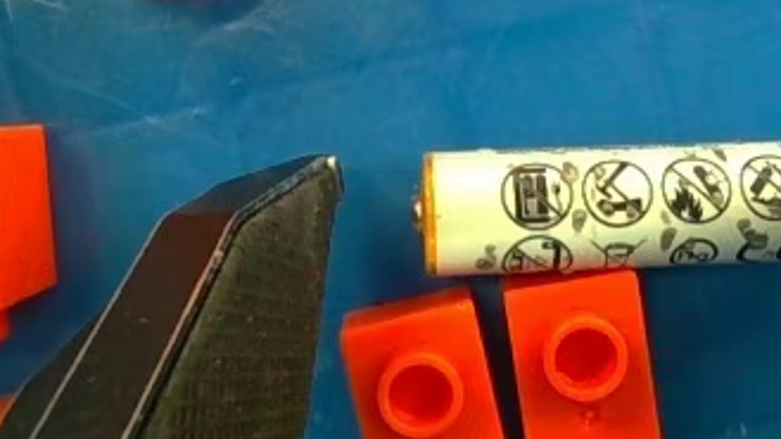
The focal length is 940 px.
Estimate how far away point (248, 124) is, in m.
0.114
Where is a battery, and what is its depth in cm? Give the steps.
Position in the image: (594, 207)
Edges: (633, 148), (636, 267)
Apparent size = sqrt((636 - 633)^2 + (267 - 148)^2) = 119 px
Actual size ≈ 1.4 cm
Distance from the camera = focal length * actual size / apparent size = 940 * 1.4 / 119 = 11.1 cm
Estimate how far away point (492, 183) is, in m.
0.110
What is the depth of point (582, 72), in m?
0.120
